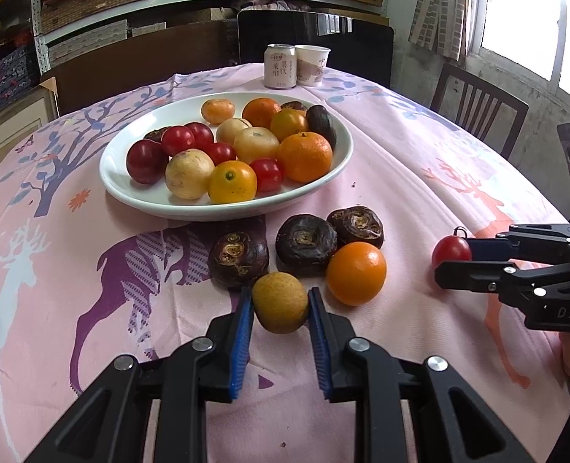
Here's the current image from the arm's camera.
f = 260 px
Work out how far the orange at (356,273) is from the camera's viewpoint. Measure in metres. roughly 0.137 m
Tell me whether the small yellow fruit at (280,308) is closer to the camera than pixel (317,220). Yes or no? yes
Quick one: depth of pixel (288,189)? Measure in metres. roughly 0.212 m
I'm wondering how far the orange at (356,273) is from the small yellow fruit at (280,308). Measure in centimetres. roughly 5.3 cm
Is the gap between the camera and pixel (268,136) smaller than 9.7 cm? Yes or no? no
